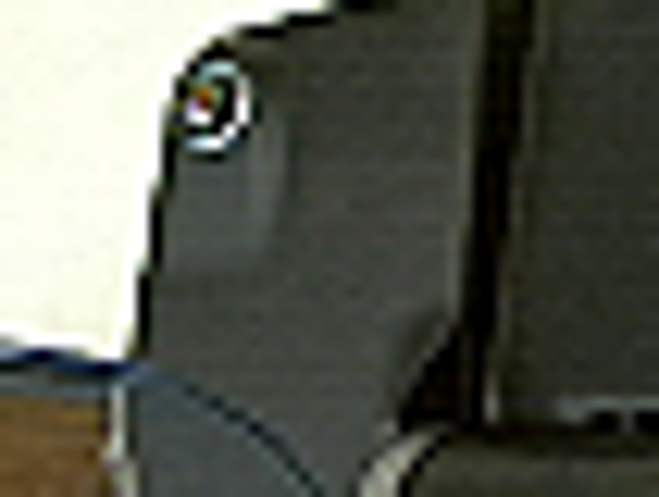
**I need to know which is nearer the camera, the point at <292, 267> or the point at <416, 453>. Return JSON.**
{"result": "point at <416, 453>"}

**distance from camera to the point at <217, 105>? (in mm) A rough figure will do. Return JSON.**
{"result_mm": 651}

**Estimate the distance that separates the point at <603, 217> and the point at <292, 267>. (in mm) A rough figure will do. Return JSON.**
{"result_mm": 171}

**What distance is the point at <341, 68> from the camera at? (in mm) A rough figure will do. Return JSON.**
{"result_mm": 617}

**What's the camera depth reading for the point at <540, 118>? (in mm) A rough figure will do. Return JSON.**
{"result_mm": 573}

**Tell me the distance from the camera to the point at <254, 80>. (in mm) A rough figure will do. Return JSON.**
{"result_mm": 645}

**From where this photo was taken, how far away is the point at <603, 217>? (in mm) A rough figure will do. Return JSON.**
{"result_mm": 533}

